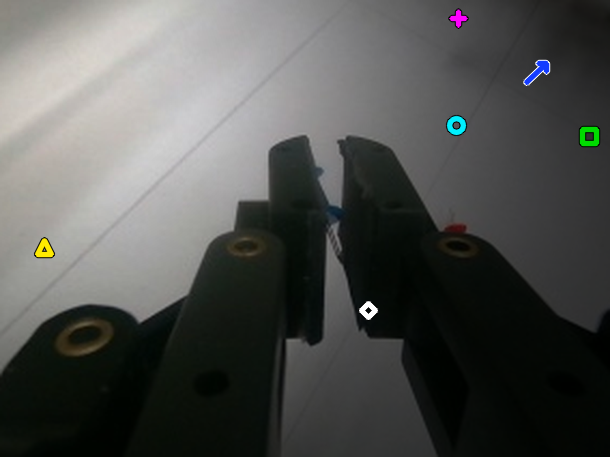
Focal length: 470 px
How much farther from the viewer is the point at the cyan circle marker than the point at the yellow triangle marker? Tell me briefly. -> It's 7.5 cm farther away.
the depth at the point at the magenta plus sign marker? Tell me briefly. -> Around 28.1 cm.
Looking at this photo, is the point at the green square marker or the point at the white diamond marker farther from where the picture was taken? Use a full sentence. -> That would be the point at the green square marker.
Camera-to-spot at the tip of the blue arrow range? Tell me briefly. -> Somewhere near 27.8 cm.
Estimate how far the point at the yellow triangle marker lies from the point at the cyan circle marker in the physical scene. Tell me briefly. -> Around 19.2 cm, point to point.
